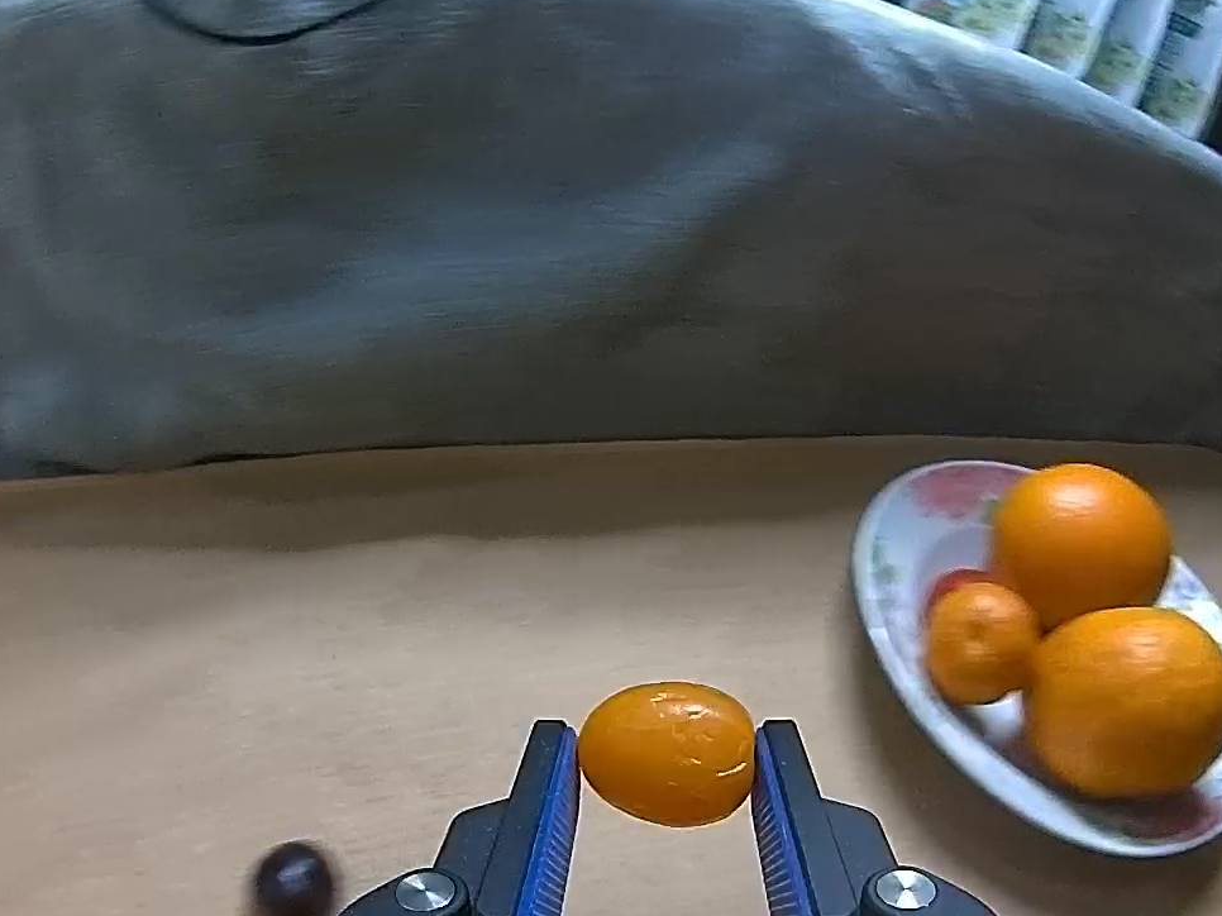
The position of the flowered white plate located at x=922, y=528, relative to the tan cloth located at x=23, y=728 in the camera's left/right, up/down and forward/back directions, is 11.4 inches to the right, 2.4 inches up and 4.5 inches forward.
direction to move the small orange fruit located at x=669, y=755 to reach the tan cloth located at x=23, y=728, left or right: left
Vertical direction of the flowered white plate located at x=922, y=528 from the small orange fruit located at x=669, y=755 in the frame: up
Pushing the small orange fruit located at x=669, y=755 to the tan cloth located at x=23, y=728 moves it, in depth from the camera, farther
